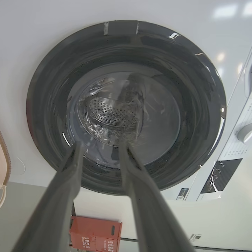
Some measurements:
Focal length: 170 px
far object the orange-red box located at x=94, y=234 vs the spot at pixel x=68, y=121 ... orange-red box located at x=94, y=234
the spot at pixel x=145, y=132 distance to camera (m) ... 0.545
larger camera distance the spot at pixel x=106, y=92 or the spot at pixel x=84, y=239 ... spot at pixel x=84, y=239
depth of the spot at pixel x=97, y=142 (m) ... 0.576
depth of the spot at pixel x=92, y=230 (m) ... 1.757
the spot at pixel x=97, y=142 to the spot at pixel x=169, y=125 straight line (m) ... 0.234
